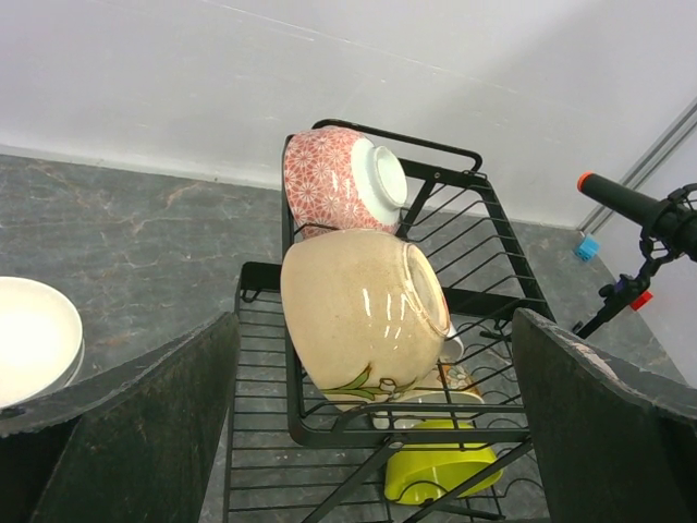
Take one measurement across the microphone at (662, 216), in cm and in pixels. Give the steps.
True size ≈ 4.4 cm
Edge pixels: (653, 237), (670, 199)
Size in the image = sqrt((670 - 653)^2 + (237 - 199)^2) = 42 px
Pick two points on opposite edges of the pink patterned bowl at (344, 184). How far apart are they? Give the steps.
True size ≈ 9.4 cm
Edge pixels: (284, 174), (406, 182)
Size in the image = sqrt((406 - 284)^2 + (182 - 174)^2) = 122 px
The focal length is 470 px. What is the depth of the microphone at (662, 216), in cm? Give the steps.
Distance = focal length * true size / size in the image = 470 * 4.4 / 42 = 49.2 cm
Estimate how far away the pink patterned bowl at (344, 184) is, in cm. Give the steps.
Distance = focal length * true size / size in the image = 470 * 9.4 / 122 = 36.2 cm
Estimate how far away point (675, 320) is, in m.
0.858
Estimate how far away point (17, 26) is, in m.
0.515
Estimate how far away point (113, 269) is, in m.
0.532
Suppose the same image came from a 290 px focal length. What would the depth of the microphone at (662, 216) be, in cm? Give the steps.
Distance = focal length * true size / size in the image = 290 * 4.4 / 42 = 30.4 cm
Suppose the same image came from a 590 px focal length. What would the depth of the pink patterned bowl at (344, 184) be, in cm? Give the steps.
Distance = focal length * true size / size in the image = 590 * 9.4 / 122 = 45.5 cm
